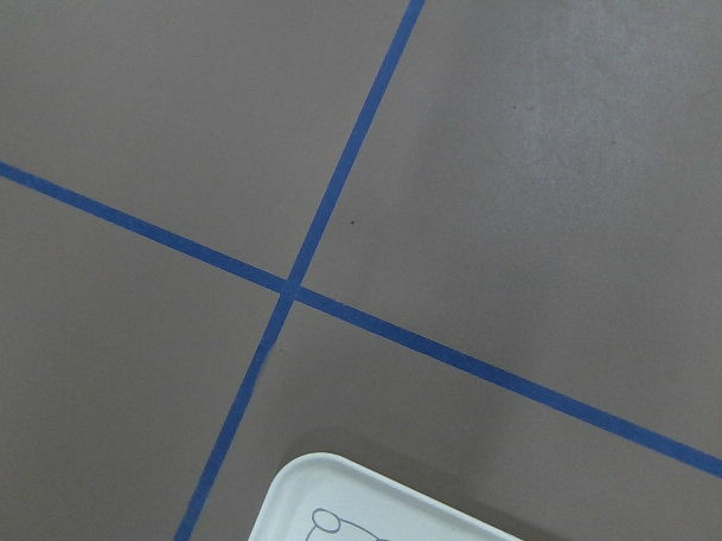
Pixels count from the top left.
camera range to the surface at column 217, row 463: 0.355 m
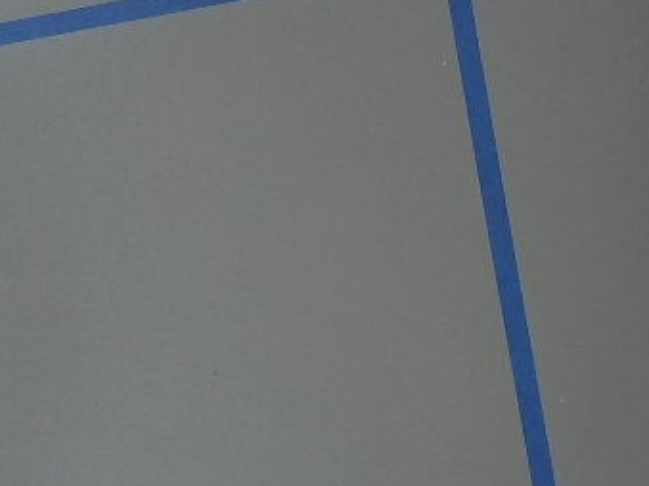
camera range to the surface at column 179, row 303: 0.403 m
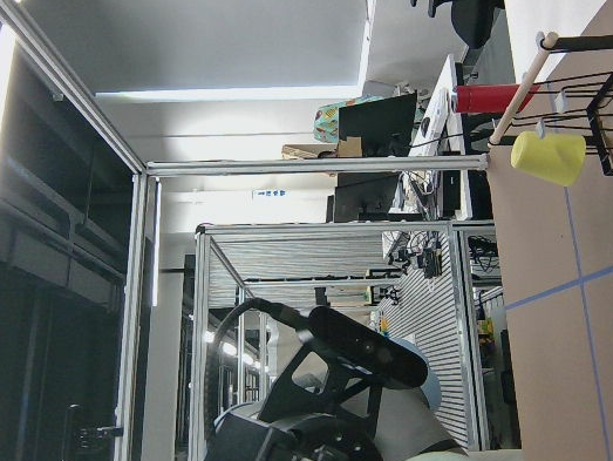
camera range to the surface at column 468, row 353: 1.860 m
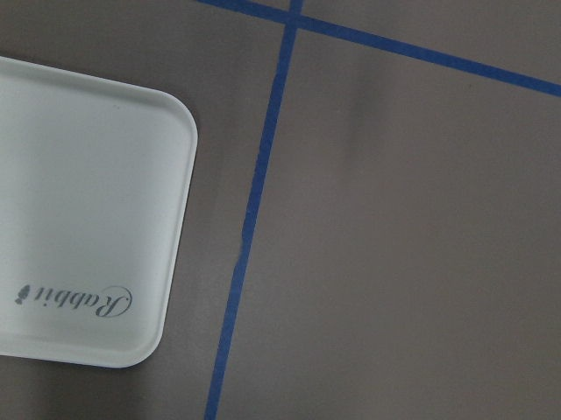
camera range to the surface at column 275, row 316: 0.357 m
